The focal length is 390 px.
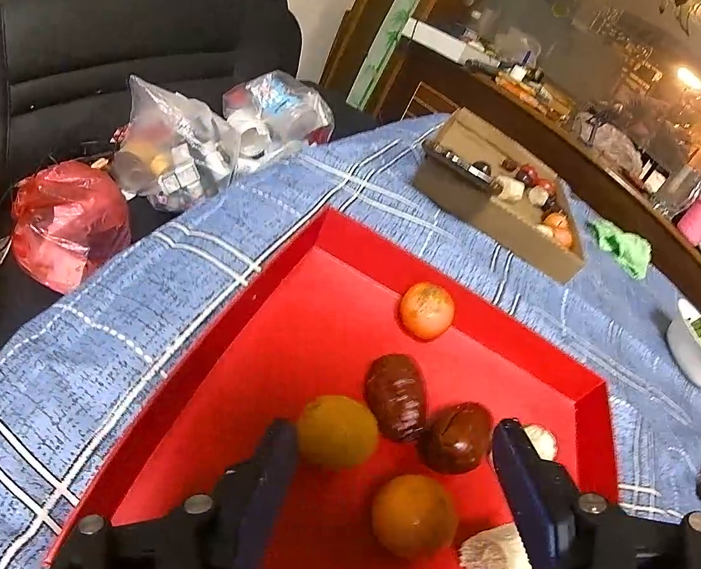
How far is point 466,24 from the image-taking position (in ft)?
3.478

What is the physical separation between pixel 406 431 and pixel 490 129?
1.871 ft

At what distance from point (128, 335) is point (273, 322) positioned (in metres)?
0.076

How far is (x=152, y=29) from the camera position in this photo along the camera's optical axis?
70.7 centimetres

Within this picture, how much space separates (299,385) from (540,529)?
0.136 metres

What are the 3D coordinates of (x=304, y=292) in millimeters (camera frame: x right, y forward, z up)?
(-27, 227, -5)

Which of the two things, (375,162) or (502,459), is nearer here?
(502,459)

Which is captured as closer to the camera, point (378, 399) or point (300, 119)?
point (378, 399)

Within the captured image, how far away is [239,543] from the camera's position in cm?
6.3

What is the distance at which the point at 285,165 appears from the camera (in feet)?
1.059

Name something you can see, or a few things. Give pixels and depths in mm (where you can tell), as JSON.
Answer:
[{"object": "brown cardboard box", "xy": [499, 206], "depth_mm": 361}, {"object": "white bowl", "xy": [693, 350], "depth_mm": 360}, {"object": "green cloth", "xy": [620, 248], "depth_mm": 536}, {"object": "black sofa", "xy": [78, 53]}, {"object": "dull orange", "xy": [336, 431], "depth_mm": 147}, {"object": "red tray", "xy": [295, 340], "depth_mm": 201}]

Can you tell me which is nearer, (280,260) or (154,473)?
(154,473)

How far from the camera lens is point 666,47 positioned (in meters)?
0.658

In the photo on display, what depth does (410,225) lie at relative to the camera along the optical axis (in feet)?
1.064

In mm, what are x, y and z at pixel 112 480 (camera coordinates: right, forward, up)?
(-82, 101, -62)

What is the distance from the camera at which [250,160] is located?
79.7 cm

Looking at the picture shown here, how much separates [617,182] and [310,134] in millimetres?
746

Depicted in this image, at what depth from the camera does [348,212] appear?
307 millimetres
